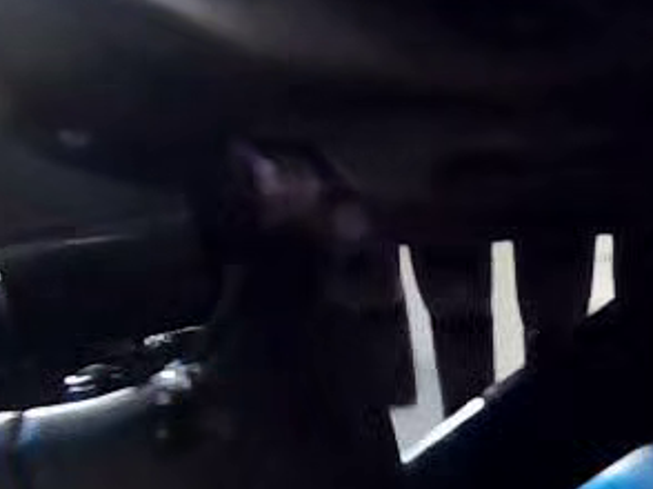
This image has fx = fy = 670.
Looking through the camera, the point at x=352, y=134 is about 6.2 cm away.
The point at x=369, y=456 appears at a camera distance of 6.5 cm.
The actual distance between the point at x=327, y=145 and the point at x=76, y=210 is close to 2.4 cm.
Relative to the camera, the point at x=543, y=45 sits at a depth of 5.4 cm.
